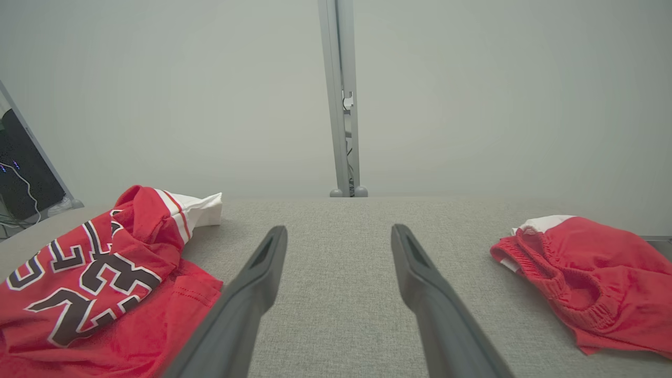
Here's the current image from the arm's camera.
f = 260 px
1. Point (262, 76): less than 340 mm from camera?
No.
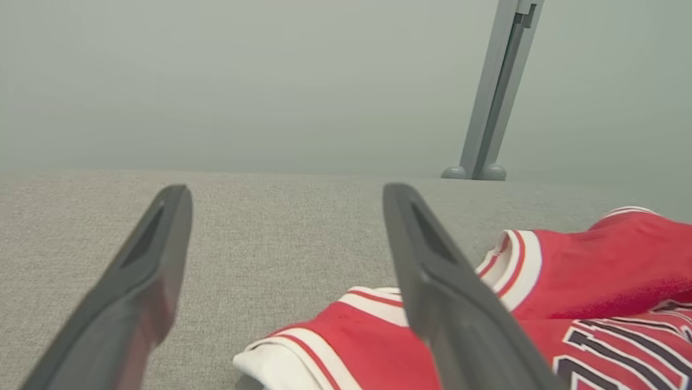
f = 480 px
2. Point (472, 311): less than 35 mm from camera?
No.
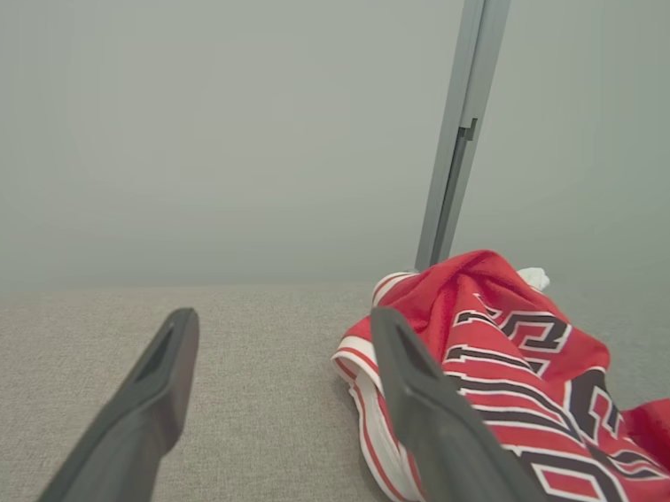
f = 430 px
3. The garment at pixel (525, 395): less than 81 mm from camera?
No.
